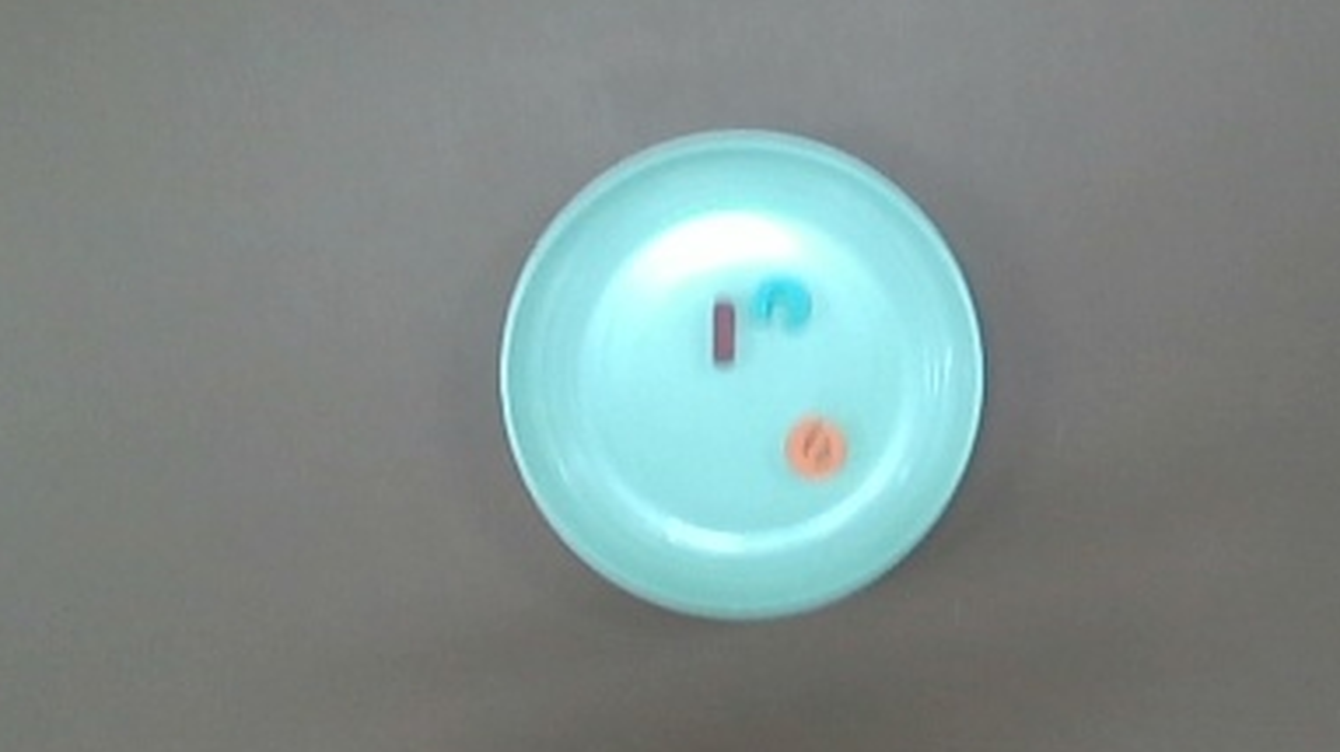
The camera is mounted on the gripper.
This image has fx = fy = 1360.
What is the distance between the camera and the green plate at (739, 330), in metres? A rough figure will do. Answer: 0.57 m
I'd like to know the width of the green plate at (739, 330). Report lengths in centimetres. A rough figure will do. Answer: 20 cm
